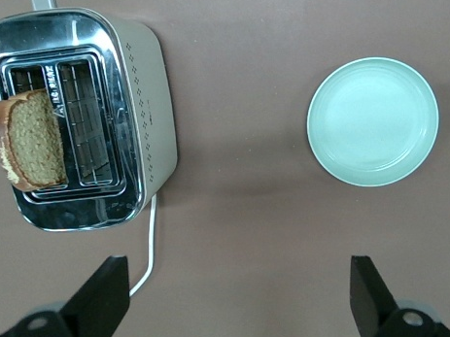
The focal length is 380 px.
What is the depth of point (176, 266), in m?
0.634
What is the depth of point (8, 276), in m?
0.640
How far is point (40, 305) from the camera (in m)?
0.649
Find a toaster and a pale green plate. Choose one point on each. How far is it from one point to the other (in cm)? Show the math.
Toaster: pixel (98, 63), depth ≈ 39.9 cm
Pale green plate: pixel (372, 119), depth ≈ 58.5 cm
Offset across the image ≈ 34.9 cm
Depth offset = 58.5 − 39.9 = 18.6 cm
Total distance = √(offset across the image² + depth offset²) = √(34.9² + 18.6²) = 39.5 cm
